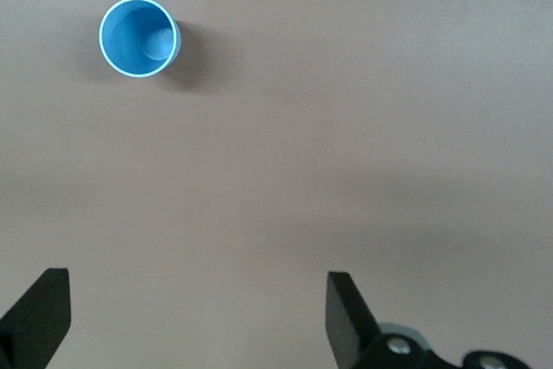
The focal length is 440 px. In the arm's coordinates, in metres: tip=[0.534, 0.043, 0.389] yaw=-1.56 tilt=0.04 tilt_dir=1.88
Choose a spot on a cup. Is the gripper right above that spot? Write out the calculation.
Cup: at (140, 37)
Where the gripper would land: (231, 129)
Error right in the picture ≈ -0.110 m
Error up in the picture ≈ 0.114 m
Picture right, in the arm's axes = (cos(yaw), sin(yaw)) = (cos(-1.56), sin(-1.56)) = (0.011, -1.000)
Picture up, in the arm's axes = (-sin(yaw), cos(yaw)) = (1.000, 0.011)
Move = error right · picture right + error up · picture up = -0.110 · (0.011, -1.000) + 0.114 · (1.000, 0.011) = (0.113, 0.111) m
Target = tip + move = (0.534, 0.043) + (0.113, 0.111) = (0.647, 0.154) m
Length of the move = √(0.113² + 0.111²) = 0.158 m
Lined up (within 0.02 m)? 0.158 ≥ 0.02, so no
